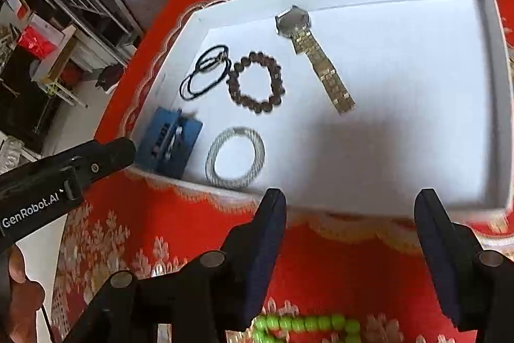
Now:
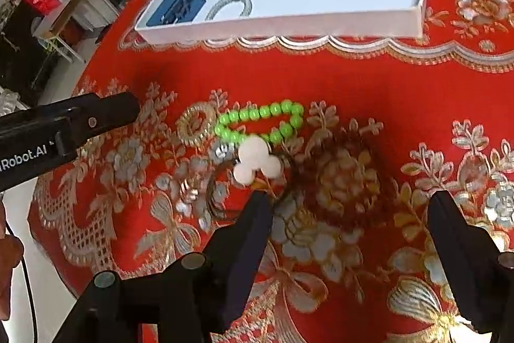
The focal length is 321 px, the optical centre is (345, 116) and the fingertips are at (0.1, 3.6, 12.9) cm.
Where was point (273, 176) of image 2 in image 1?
out of view
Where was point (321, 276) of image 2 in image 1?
out of view
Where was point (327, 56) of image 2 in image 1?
[378, 248]
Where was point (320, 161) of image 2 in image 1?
out of view
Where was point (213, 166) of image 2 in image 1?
out of view
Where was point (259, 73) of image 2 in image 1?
[291, 260]
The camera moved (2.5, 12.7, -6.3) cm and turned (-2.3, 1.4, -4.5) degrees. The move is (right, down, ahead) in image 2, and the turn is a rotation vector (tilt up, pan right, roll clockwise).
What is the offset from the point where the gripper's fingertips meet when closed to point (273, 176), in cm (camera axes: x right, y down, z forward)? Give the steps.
In image 1: out of view, so can't triangulate
Depth by eye ≈ 21.3 cm
Right of the camera ≈ -4.9 cm
Down from the camera ≈ 4.1 cm
From the fingertips = (right, down, depth) − fingertips = (-4.9, 4.1, 21.3) − (0.1, 3.6, 12.9) = (-5.0, 0.5, 8.4) cm
Between the fingers? no
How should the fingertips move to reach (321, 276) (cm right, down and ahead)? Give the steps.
In image 1: out of view, so can't triangulate
Depth by eye ≈ 17.8 cm
Right of the camera ≈ -1.5 cm
Down from the camera ≈ 9.8 cm
From the fingertips = (right, down, depth) − fingertips = (-1.5, 9.8, 17.8) − (0.1, 3.6, 12.9) = (-1.6, 6.2, 4.9) cm
Between the fingers? no
